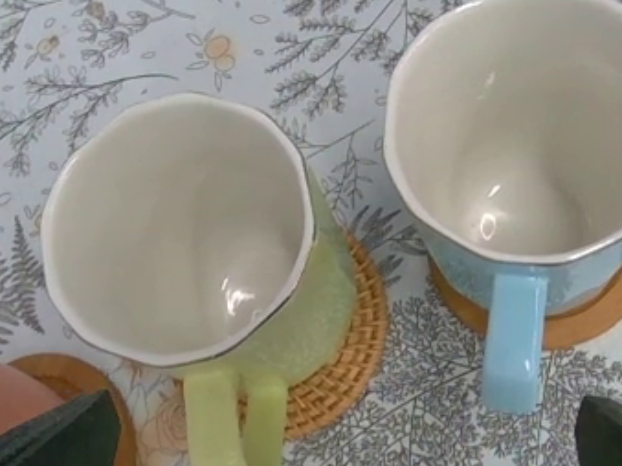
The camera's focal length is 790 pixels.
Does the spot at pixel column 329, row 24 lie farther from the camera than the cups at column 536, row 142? yes
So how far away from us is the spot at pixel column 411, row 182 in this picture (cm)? 23.0 centimetres
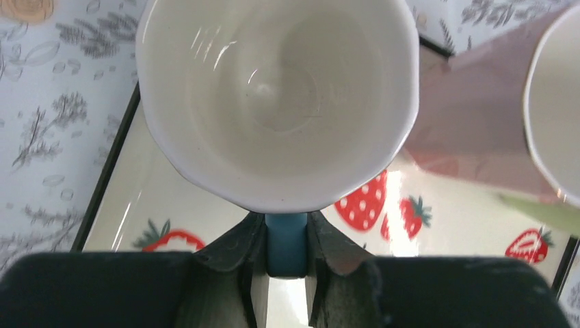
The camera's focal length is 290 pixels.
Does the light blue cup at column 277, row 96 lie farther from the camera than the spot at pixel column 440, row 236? no
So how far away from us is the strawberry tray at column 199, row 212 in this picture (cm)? 19.3 centimetres
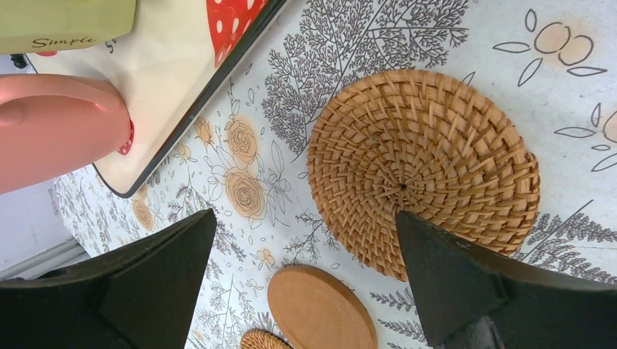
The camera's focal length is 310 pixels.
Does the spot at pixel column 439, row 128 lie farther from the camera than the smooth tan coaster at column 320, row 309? no
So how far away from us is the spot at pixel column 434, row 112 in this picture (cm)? 12.6 centimetres
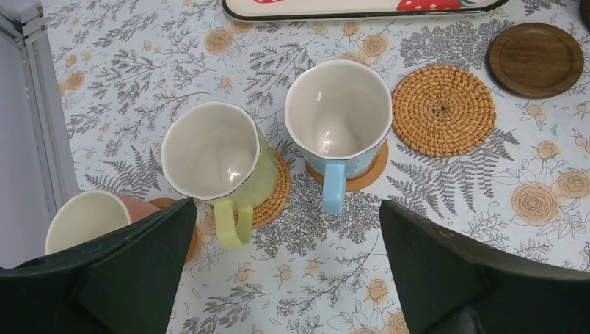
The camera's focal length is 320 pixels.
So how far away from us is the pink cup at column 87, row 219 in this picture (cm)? 28.7 centimetres
